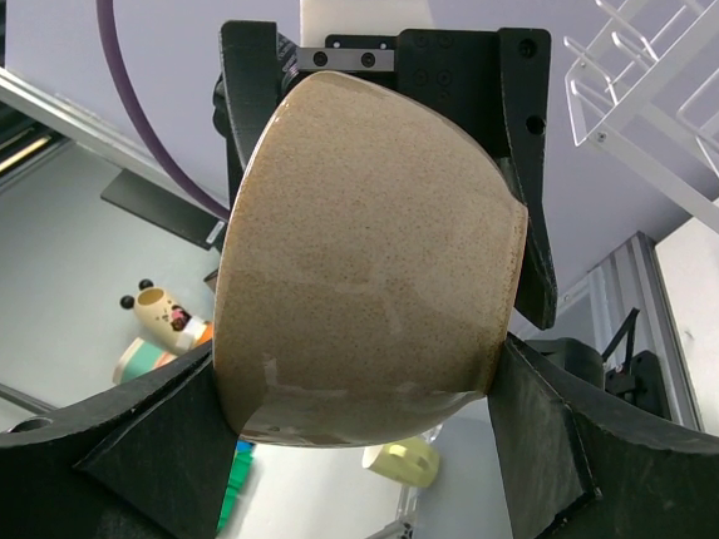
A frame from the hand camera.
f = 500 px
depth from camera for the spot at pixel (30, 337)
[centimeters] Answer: around 244.4 centimeters
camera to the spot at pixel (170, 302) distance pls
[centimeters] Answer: around 258.6 centimeters
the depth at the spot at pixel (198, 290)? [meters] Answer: around 2.799 meters
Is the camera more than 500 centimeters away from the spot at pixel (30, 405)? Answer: nope
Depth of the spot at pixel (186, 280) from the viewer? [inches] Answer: around 110.7 inches
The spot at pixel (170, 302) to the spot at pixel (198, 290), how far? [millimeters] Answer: around 234 millimeters
